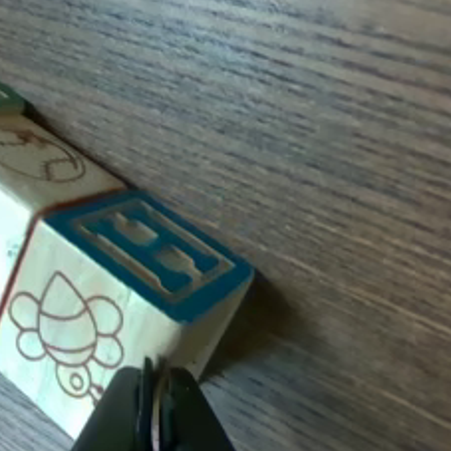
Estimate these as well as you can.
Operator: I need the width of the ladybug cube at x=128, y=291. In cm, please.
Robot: 3.5 cm
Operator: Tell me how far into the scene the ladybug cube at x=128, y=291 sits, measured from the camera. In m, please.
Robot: 0.095 m
